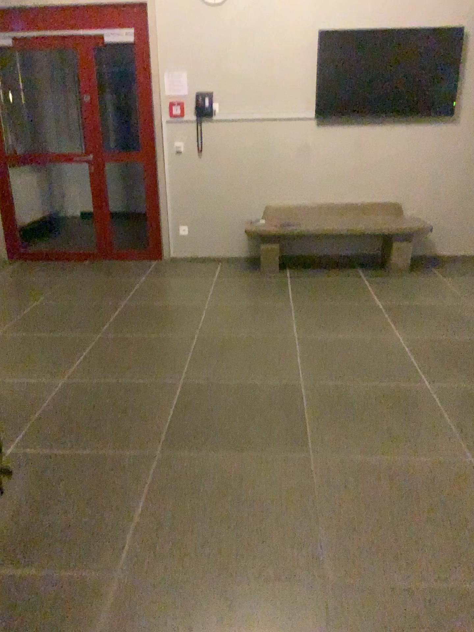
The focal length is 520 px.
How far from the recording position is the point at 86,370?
3125 mm

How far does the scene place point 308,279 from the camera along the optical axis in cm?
470

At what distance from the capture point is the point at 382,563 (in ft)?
5.74

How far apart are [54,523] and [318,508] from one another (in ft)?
3.24

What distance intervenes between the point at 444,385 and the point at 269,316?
4.61 feet

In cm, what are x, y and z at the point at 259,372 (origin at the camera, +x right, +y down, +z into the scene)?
(14, 37, 307)

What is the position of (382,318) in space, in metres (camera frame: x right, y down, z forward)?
(1.06, 0.07, 3.80)

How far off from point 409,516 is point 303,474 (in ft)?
1.45

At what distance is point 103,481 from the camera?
2162 mm

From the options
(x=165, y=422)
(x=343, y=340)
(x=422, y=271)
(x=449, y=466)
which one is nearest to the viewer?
(x=449, y=466)

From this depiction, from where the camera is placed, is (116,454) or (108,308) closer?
(116,454)

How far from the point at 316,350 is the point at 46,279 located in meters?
2.75

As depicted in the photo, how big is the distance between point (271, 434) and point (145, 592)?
3.21 ft

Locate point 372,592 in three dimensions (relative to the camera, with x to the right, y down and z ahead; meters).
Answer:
(0.43, 0.88, 1.64)

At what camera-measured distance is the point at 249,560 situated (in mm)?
1764

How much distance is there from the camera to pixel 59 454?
234cm

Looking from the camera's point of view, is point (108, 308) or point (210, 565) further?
point (108, 308)

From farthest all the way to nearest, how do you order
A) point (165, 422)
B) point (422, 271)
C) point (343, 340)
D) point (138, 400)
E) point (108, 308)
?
1. point (422, 271)
2. point (108, 308)
3. point (343, 340)
4. point (138, 400)
5. point (165, 422)

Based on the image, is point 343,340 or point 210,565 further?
point 343,340

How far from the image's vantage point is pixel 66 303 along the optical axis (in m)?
4.21

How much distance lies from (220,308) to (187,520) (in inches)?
88.6

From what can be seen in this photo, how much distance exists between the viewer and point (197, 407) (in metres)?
2.72

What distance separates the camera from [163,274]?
492 cm
